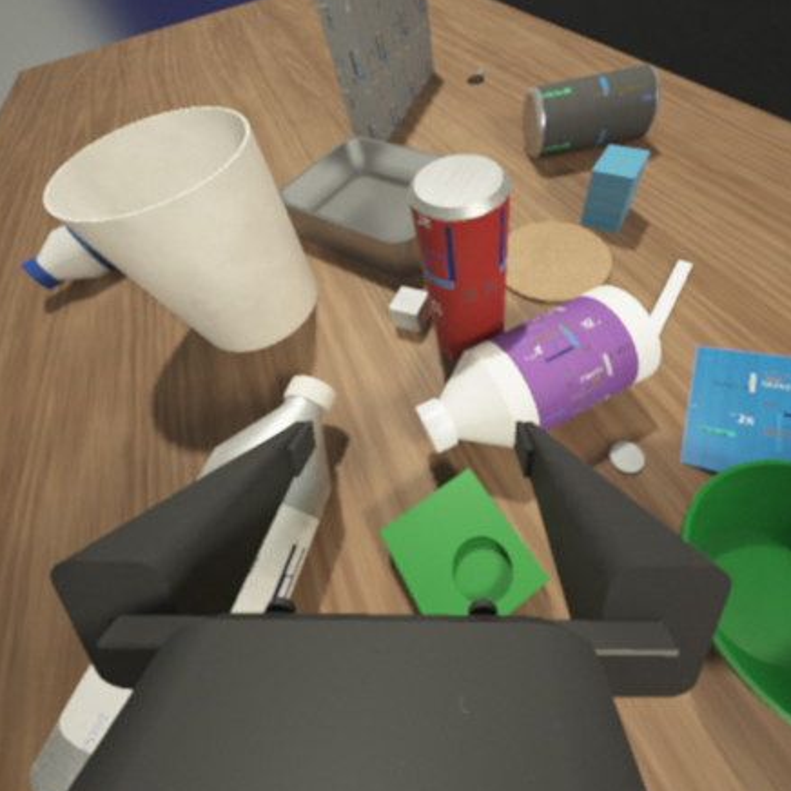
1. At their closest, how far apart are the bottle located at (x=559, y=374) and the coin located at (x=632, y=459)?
~2.9 centimetres
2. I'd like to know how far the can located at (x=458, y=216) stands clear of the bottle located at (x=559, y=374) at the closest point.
~1.0 centimetres
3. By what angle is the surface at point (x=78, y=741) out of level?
~7 degrees
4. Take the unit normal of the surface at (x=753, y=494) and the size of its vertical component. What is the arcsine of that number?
~26 degrees
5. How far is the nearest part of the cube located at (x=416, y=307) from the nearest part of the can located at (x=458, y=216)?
~1.4 centimetres
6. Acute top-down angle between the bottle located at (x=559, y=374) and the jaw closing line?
~27 degrees
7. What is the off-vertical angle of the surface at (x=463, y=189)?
~90 degrees
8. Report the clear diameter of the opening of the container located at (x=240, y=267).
~12.6 centimetres
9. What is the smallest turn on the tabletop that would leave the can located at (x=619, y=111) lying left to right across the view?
~4 degrees
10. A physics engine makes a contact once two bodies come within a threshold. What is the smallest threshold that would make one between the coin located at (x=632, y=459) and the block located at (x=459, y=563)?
~7.8 centimetres
